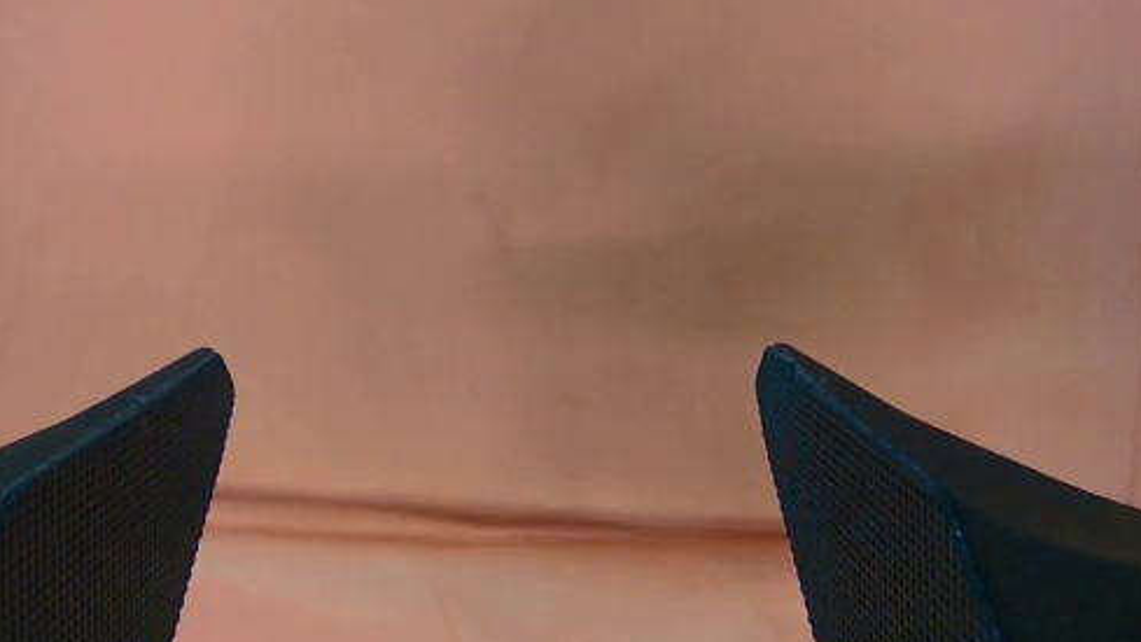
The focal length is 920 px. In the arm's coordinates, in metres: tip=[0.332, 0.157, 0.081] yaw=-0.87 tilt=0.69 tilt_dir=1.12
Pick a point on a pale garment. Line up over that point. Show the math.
Pale garment: pixel (488, 57)
Going straight down, the gripper lands at: (591, 264)
Error right in the image: about -0.023 m
Error up in the image: about 0.047 m
Image right, in the arm's axes = (cos(yaw), sin(yaw)) = (cos(-0.87), sin(-0.87)) = (0.645, -0.764)
Image up, in the arm's axes = (-sin(yaw), cos(yaw)) = (0.764, 0.645)
Move = error right * image right + error up * image up = -0.023 * (0.645, -0.764) + 0.047 * (0.764, 0.645) = (0.021, 0.048) m
Target = tip + move = (0.332, 0.157) + (0.021, 0.048) = (0.353, 0.205) m
Distance to move = sqrt(0.021^2 + 0.048^2) = 0.052 m
Lined up before moving (within 0.02 m)? 0.052 >= 0.02, so no
